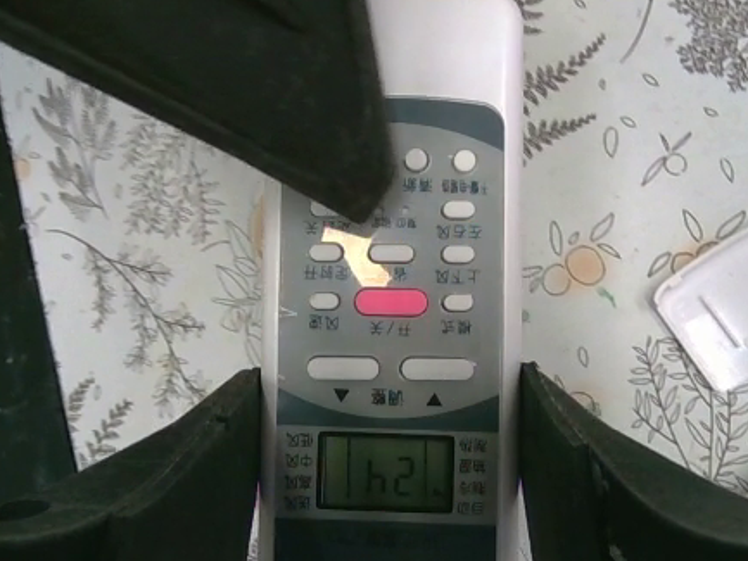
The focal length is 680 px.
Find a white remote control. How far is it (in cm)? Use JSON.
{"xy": [393, 313], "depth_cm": 13.4}
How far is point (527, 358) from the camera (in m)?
0.21
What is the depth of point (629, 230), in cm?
20.8
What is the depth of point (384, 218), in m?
0.14
